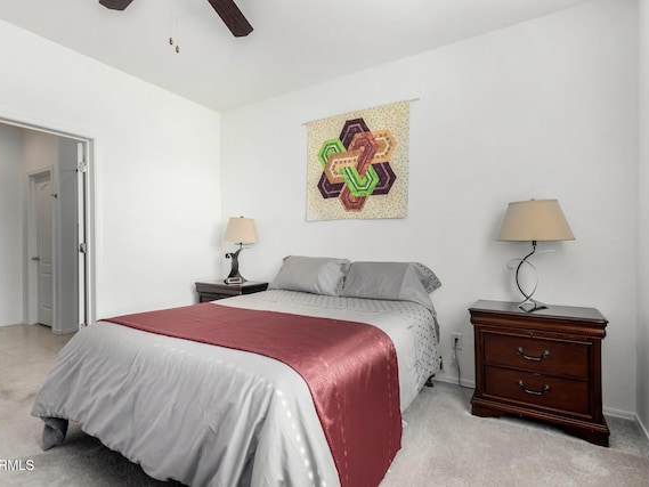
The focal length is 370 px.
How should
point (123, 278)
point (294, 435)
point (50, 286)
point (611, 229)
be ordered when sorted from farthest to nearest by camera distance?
1. point (50, 286)
2. point (123, 278)
3. point (611, 229)
4. point (294, 435)

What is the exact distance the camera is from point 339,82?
140 inches

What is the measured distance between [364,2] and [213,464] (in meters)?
2.75

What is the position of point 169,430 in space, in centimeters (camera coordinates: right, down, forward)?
(-60, 73, 141)

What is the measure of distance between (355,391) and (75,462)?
148cm

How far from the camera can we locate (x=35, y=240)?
16.2ft

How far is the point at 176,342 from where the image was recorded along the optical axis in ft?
5.32

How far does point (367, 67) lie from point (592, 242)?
2.30 m

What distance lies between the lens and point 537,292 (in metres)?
2.64

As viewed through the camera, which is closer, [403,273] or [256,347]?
[256,347]

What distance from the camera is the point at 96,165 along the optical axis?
3253mm

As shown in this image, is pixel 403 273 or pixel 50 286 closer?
pixel 403 273

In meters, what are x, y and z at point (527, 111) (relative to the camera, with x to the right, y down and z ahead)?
(1.48, -0.97, 2.71)

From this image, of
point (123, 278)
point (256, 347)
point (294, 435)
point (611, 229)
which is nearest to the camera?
point (294, 435)

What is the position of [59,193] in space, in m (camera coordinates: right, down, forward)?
(-3.28, -0.62, 4.48)

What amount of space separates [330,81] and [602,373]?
3.25 metres

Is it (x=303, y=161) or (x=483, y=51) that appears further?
(x=303, y=161)

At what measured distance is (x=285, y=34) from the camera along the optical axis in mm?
2825

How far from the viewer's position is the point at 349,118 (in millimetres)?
3472

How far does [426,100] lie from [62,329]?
4876 mm

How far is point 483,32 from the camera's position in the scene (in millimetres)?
2845

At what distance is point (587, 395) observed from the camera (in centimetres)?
210

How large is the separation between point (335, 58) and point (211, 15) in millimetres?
1095
